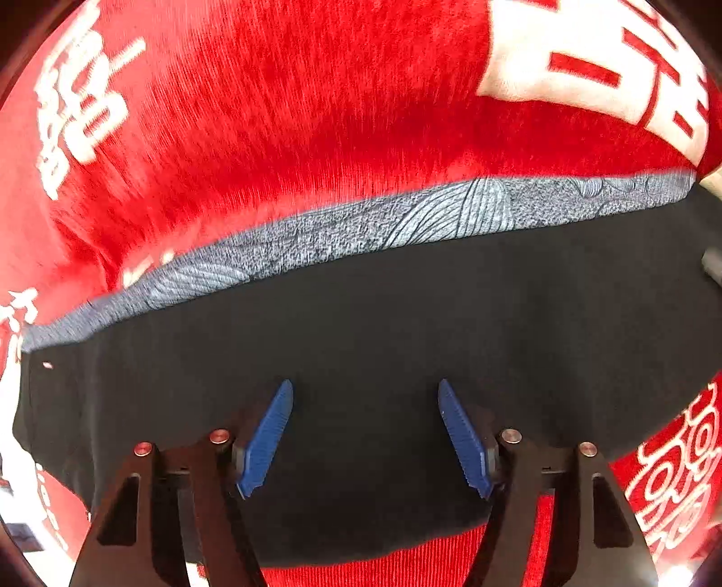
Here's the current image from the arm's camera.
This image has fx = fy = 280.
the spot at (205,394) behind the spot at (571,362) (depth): 0.024 m
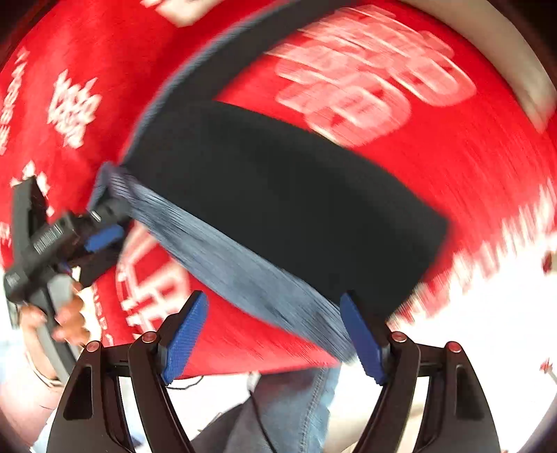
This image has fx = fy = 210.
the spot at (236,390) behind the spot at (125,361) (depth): 0.729 m
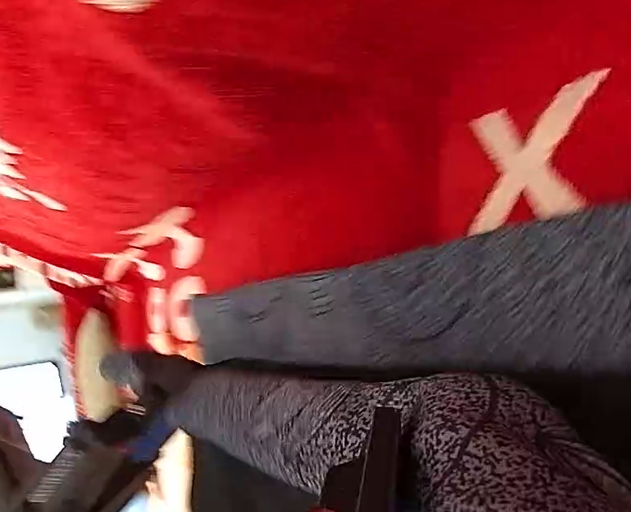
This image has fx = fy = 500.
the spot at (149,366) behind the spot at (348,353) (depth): 0.077 m
